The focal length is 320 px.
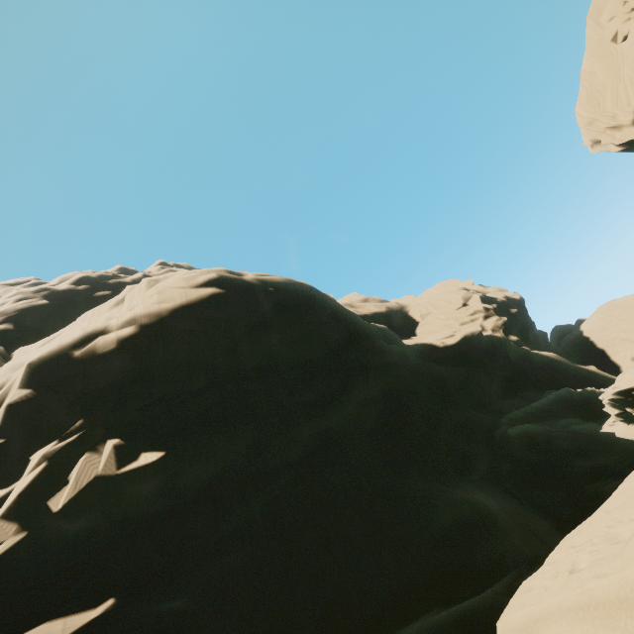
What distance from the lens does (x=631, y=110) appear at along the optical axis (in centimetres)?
2205

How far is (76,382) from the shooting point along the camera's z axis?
20.5 metres

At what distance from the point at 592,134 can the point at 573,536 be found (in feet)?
115

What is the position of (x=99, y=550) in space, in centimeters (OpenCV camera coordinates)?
(-1118, 1199, 1630)

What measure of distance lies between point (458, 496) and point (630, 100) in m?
28.5

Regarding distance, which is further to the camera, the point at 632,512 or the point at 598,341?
the point at 598,341

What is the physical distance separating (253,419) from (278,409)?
242 cm

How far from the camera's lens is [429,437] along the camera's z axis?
90.0 ft

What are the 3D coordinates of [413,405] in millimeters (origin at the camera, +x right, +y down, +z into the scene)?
(9222, 8465, 30266)

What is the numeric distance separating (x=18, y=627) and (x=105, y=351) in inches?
523

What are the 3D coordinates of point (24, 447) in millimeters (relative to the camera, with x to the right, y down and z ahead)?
(-17589, 7827, 19047)

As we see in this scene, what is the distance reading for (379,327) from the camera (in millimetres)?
41344

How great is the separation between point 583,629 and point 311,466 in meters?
19.4

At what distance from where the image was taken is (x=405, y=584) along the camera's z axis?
631 inches

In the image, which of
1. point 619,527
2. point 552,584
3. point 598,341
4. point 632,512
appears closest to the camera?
point 552,584

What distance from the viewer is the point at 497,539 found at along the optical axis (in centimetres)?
1852

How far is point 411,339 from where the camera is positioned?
5741 cm

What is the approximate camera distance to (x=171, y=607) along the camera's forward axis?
51.6ft

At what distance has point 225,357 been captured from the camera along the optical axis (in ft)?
83.0

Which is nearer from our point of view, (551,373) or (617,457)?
(617,457)

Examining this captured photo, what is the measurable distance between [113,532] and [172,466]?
4.23m

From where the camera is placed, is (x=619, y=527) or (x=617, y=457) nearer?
(x=619, y=527)

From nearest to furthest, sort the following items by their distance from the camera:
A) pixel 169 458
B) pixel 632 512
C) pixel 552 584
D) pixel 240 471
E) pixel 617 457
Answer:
pixel 552 584, pixel 632 512, pixel 169 458, pixel 240 471, pixel 617 457
